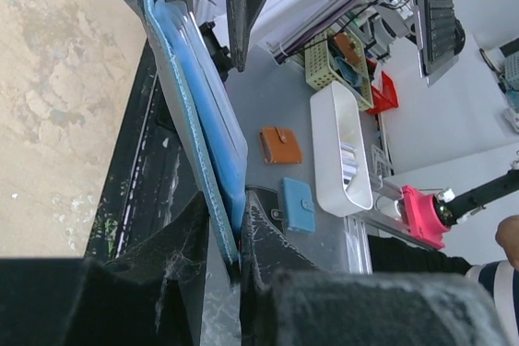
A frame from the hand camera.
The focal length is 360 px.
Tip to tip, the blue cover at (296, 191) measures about 10.9 centimetres.
